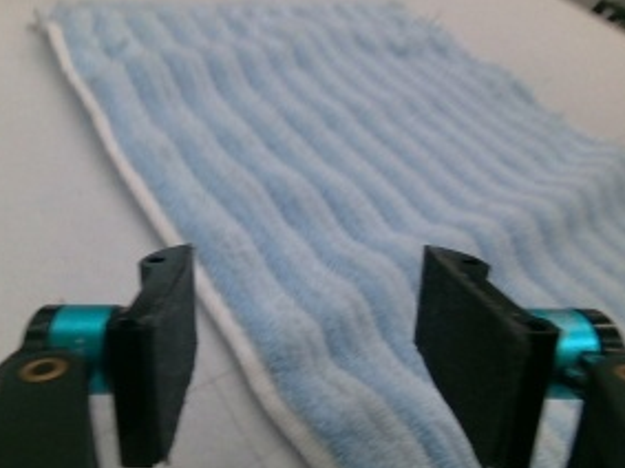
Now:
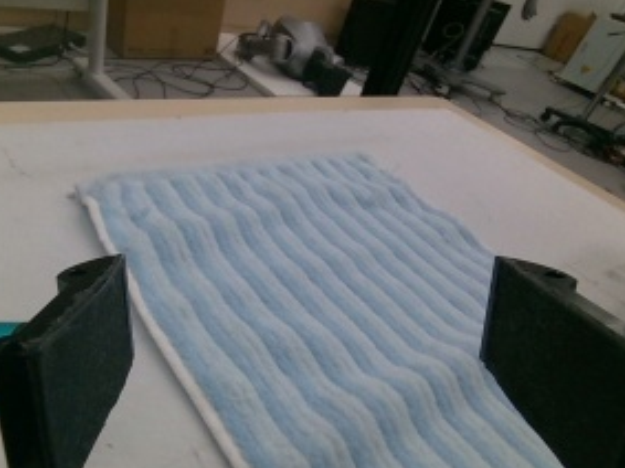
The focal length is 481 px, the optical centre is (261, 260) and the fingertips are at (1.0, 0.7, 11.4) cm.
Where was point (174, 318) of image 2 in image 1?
[153, 159]
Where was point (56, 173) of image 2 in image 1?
[13, 1]
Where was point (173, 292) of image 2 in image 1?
[153, 131]
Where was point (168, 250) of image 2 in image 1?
[150, 85]
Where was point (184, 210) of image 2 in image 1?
[172, 45]
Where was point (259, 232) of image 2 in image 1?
[266, 73]
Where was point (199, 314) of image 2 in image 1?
[186, 156]
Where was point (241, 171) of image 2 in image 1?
[248, 8]
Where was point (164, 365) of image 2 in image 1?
[135, 209]
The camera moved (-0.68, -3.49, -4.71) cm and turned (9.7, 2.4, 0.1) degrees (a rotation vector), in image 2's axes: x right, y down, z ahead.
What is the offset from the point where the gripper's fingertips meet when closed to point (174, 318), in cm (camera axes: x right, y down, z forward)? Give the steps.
Match in image 1: (153, 159)
Lens distortion: small
With the camera's turn undone = (153, 159) rotated by (-9.7, -2.4, -0.1) degrees = (134, 241)
Disparity in y = 241 − 318 = -77 px
Pixels from centre = 241 − 260 = -19 px
Depth = (focal length × move down − pixels from centre × move ahead) / disparity = (481 × (-3.49) − (-19) × (-4.71)) / (-77) = (-1678.69 − 89.49) / (-77) = -1768.18 / (-77) = 23.0 cm
Right of the camera = (x − centre x) × depth / focal length = (174 − 261) × 23.0 / 481 = -4.2 cm
Down from the camera = (y − centre y) × depth / focal length = (318 − 260) × 23.0 / 481 = 2.8 cm
Offset = (right, down, depth) − fingertips = (-4.2, 2.8, 23.0) − (1.0, 0.7, 11.4) = (-5.2, 2.1, 11.6) cm
Is that point where the fingertips would close? no
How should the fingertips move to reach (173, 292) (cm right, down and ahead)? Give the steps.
Match in image 1: (153, 131)
Lens distortion: small
With the camera's turn undone = (153, 131) rotated by (-9.7, -2.4, -0.1) degrees = (135, 215)
Disparity in y = 215 − 292 = -77 px
Pixels from centre = 215 − 260 = -45 px
Depth = (focal length × move down − pixels from centre × move ahead) / disparity = (481 × (-3.49) − (-45) × (-4.71)) / (-77) = (-1678.69 − 211.95) / (-77) = -1890.64 / (-77) = 24.6 cm
Right of the camera = (x − centre x) × depth / focal length = (173 − 261) × 24.6 / 481 = -4.5 cm
Down from the camera = (y − centre y) × depth / focal length = (292 − 260) × 24.6 / 481 = 1.6 cm
Offset = (right, down, depth) − fingertips = (-4.5, 1.6, 24.6) − (1.0, 0.7, 11.4) = (-5.5, 0.9, 13.2) cm
Is that point where the fingertips would close? no
